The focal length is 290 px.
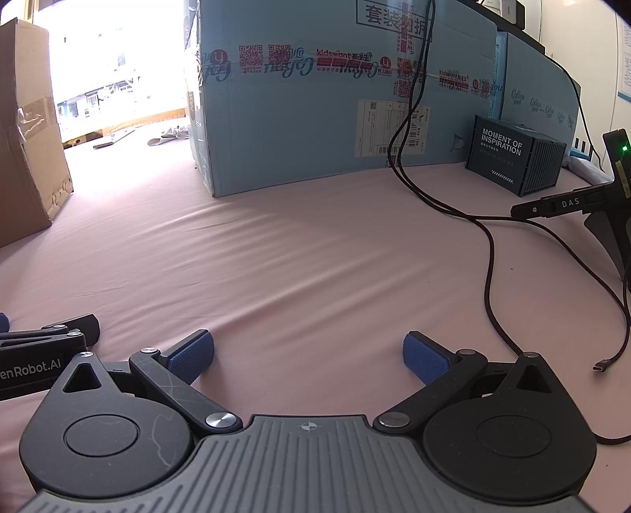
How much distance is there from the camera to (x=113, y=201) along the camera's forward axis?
1.025 ft

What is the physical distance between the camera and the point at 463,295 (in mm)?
184

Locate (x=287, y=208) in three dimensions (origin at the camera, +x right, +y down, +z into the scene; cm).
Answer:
(-1.8, -5.3, 28.0)

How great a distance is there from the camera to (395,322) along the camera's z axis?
6.56 inches

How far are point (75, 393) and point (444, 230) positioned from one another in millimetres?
284

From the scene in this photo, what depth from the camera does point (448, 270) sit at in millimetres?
207

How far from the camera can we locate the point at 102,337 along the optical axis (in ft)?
0.490

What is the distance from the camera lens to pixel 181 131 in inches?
22.29

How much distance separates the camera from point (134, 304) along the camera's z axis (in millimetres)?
174

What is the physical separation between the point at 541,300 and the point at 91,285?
0.358 m

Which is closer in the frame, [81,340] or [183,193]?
[81,340]

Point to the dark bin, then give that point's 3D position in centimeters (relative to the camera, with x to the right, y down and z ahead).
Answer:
[513,160], at (30.5, -15.3, 33.6)

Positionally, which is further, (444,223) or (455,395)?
(444,223)

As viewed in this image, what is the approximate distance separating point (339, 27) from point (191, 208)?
0.841ft

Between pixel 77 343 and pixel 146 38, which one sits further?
pixel 146 38

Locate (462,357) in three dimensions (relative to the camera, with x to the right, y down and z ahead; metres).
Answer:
(0.051, 0.031, 0.083)

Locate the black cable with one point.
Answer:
[489,276]

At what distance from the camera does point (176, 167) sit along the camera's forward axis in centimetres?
39.7

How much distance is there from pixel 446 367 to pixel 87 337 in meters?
0.181
